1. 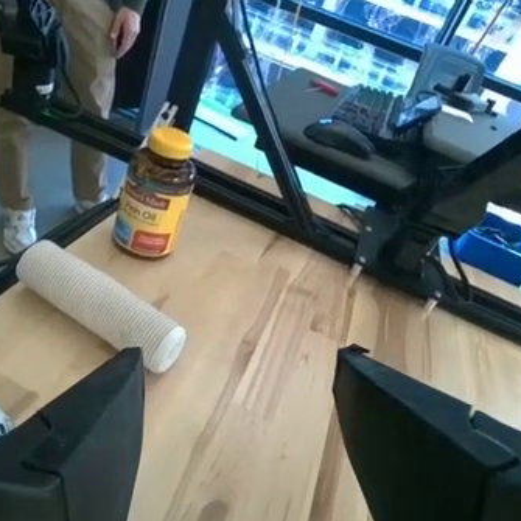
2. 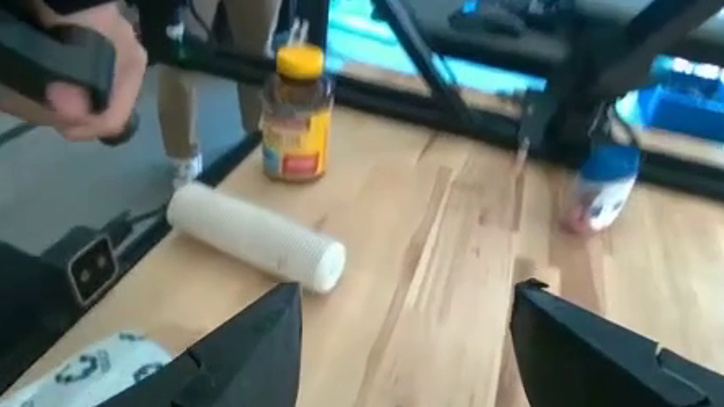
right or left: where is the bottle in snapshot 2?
Right.
